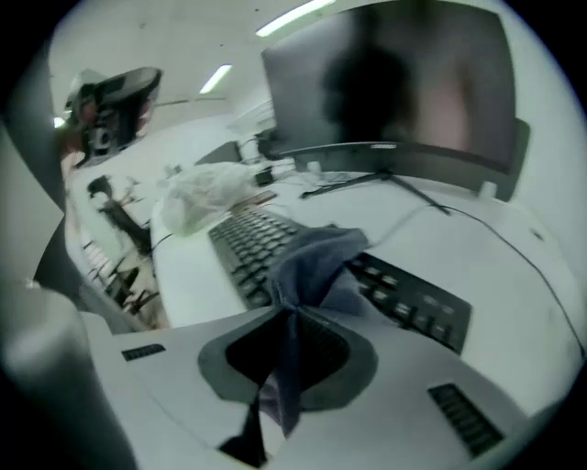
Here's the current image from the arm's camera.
Question: Could you estimate how far the spot at pixel (285, 150) is from the camera? Report lengths in inches. Tell me briefly.
Answer: Approximately 15.3 in.

Question: Let me check the distance from the keyboard at pixel (245, 241) to the spot at pixel (409, 228). Report lengths in inches. Tell me briefly.
Answer: Close to 10.5 in.

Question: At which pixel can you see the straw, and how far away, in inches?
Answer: I can't see the straw here.

Question: Point to the cloth.
Answer: (314, 265)

